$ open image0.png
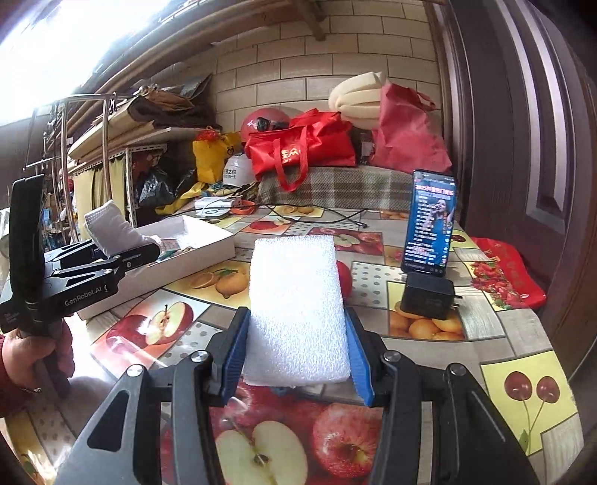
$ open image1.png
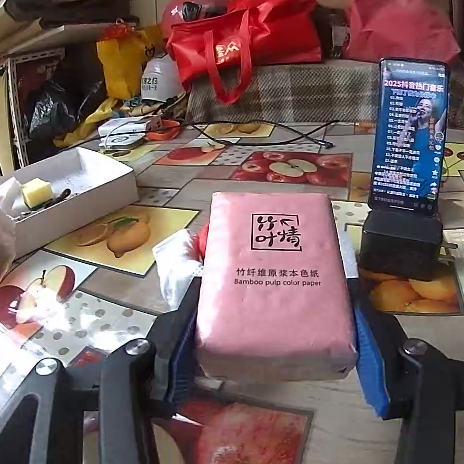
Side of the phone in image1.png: right.
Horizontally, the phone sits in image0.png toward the right.
